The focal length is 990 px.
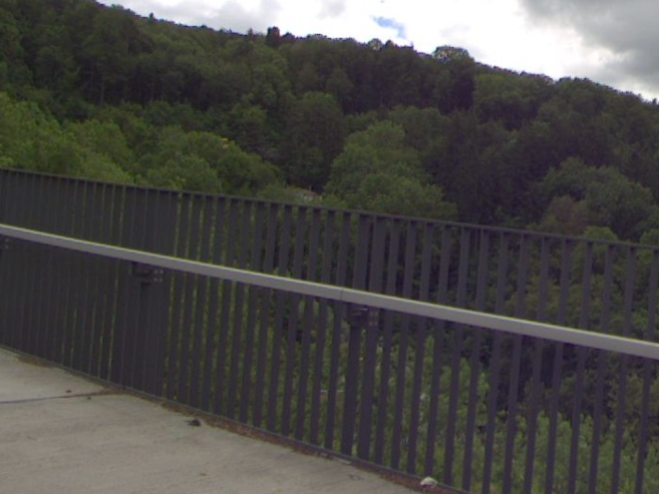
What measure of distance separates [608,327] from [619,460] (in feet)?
102

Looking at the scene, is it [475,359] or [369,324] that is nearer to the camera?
[475,359]

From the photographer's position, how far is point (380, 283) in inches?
211

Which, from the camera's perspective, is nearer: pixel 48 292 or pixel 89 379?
pixel 89 379

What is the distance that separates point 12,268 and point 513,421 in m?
47.7

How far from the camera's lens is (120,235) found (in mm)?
7099

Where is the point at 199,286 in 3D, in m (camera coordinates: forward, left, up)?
(6.49, 0.78, -0.24)

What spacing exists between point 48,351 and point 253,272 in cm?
224

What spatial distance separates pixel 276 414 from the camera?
23.4 metres

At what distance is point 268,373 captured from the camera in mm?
5978

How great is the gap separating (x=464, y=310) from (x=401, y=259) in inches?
20.8

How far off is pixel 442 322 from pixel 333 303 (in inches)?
27.7

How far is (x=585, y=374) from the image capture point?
14.5 ft

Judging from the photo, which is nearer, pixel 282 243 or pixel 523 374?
pixel 523 374

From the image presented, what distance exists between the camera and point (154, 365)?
6.70 metres

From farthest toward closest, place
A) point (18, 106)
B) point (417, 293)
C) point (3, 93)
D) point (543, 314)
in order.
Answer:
1. point (3, 93)
2. point (18, 106)
3. point (417, 293)
4. point (543, 314)

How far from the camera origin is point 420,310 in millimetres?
4935

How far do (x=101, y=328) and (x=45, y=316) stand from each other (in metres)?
0.70

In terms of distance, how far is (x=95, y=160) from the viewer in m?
82.4

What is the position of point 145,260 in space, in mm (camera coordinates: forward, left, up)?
(6532, 1103, -81)

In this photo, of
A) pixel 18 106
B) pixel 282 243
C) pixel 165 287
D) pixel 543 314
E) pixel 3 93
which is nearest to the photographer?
pixel 543 314

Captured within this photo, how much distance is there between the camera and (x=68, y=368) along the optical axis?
7.41 meters

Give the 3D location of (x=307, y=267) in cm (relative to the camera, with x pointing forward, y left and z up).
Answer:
(572, 10, -11)
